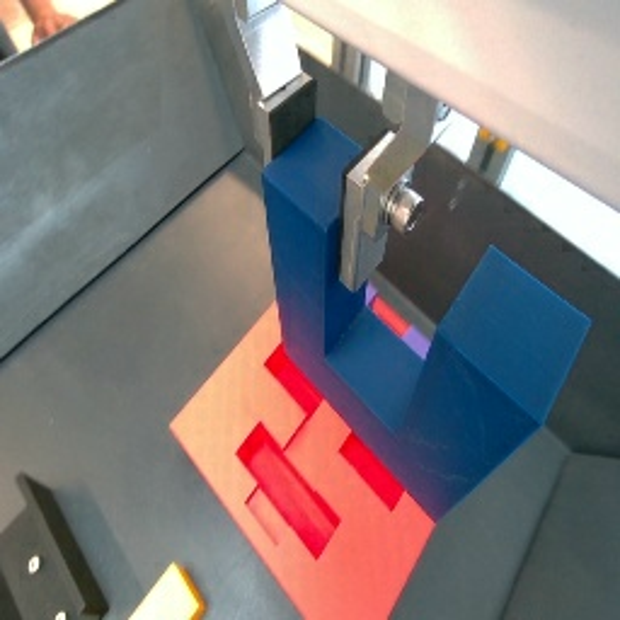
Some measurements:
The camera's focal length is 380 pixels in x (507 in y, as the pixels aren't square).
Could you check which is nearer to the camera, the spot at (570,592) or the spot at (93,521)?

The spot at (570,592).

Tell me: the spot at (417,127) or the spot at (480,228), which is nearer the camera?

The spot at (417,127).

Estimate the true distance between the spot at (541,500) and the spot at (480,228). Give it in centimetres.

22.7 cm.

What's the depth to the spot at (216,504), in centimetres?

38.8 cm.

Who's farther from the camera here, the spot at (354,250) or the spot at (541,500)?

The spot at (541,500).

